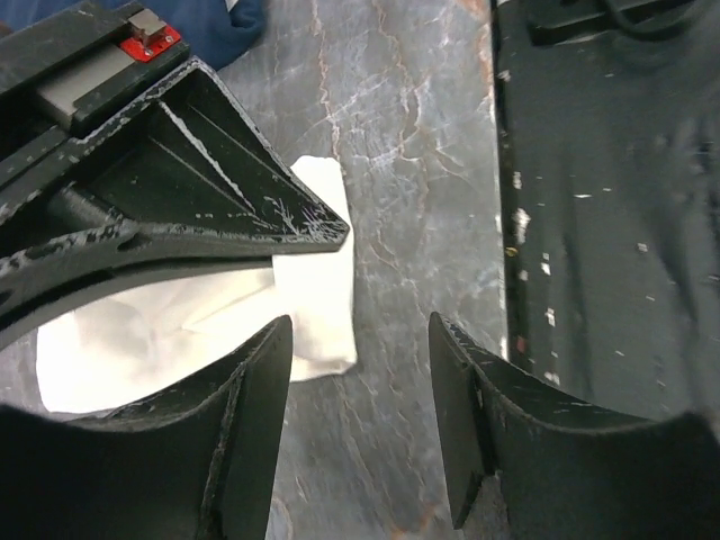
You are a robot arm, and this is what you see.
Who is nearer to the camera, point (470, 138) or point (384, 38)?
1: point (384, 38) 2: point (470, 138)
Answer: 2
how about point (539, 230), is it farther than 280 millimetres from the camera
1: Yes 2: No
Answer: 2
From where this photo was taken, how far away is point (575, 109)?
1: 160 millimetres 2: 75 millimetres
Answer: 1
